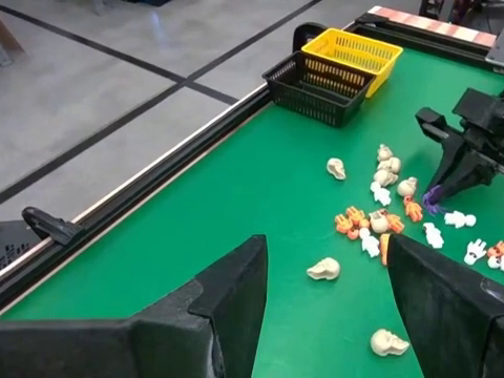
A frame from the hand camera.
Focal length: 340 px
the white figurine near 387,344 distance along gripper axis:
146 mm
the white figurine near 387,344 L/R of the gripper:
right
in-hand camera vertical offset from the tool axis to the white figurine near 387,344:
181 mm down
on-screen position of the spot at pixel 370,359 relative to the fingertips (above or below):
below
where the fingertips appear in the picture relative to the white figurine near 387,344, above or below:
above
